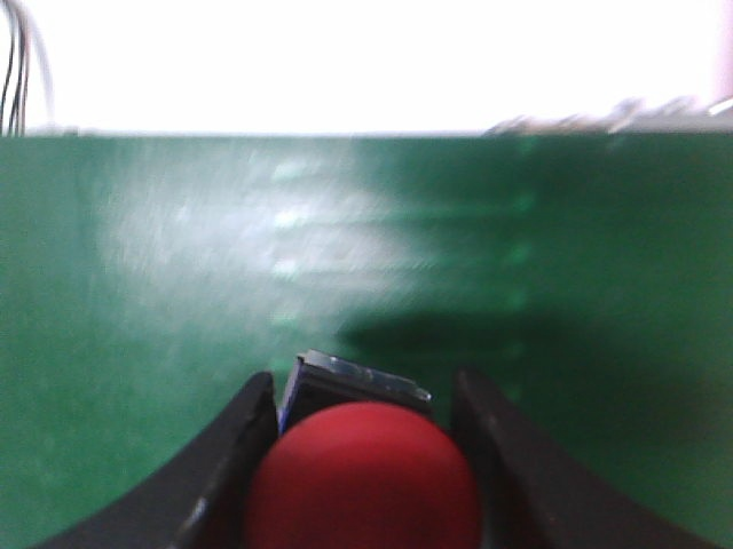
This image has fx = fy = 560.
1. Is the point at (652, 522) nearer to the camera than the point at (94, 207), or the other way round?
I'd say the point at (652, 522).
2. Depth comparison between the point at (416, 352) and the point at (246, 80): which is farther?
Probably the point at (246, 80).
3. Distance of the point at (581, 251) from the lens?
Looks like 0.174 meters.
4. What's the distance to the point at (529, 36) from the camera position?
That's 0.233 meters.
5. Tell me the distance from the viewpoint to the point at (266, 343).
The camera is 0.185 meters from the point at (266, 343).
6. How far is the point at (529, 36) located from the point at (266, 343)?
Roughly 0.163 meters.
